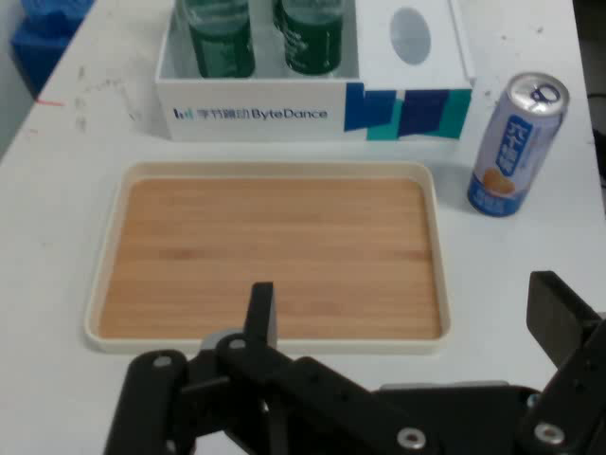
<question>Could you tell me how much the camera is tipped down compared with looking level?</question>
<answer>~56°</answer>
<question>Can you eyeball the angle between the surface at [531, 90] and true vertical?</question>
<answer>~89°</answer>
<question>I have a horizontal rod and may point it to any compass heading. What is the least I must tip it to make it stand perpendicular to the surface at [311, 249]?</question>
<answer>~90°</answer>
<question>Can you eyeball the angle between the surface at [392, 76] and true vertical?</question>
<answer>~86°</answer>
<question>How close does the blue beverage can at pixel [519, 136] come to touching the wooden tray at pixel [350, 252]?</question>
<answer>~3.0 cm</answer>
